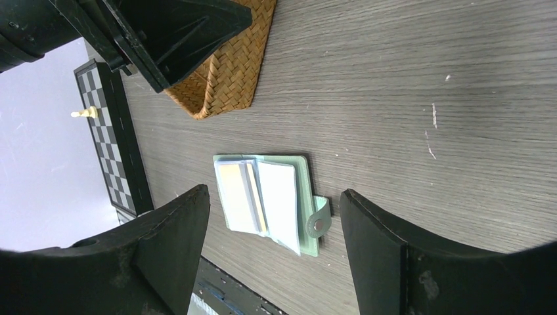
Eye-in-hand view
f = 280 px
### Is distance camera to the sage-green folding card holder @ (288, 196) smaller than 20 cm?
No.

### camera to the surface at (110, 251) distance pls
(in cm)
About 6.2 cm.

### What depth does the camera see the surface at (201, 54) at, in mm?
Roughly 197 mm from the viewpoint.

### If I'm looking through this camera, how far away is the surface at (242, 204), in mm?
Around 346 mm.

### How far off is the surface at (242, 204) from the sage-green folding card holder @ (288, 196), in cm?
Looks like 8.3 cm.

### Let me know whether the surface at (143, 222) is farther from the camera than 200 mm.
No.

